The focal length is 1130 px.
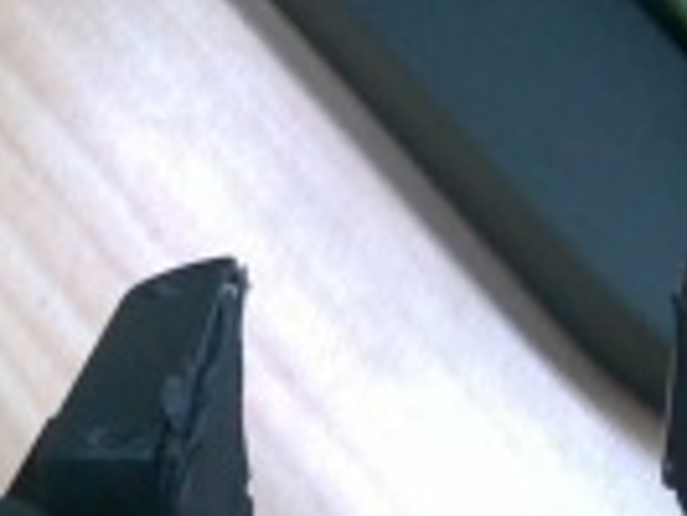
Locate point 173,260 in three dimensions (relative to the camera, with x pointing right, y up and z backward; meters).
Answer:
(-0.033, -0.001, -0.223)

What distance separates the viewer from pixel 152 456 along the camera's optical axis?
0.238 feet

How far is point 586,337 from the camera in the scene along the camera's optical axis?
0.685 feet

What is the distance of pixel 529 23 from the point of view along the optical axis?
0.244m

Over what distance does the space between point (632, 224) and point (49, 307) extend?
0.380ft

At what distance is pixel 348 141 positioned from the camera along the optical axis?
0.765 ft

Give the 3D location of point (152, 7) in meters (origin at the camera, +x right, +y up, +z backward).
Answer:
(-0.042, 0.055, -0.249)

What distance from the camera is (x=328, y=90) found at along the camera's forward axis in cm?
23.9

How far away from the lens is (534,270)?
0.210 metres

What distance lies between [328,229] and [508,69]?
0.175 feet

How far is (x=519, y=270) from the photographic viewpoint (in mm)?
217

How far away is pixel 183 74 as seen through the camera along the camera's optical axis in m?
0.241

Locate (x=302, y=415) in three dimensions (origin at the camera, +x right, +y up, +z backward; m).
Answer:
(-0.008, -0.029, -0.209)

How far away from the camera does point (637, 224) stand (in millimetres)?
223

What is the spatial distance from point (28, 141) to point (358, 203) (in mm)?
70

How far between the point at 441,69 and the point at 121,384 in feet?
0.557

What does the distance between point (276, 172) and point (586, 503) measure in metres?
0.089
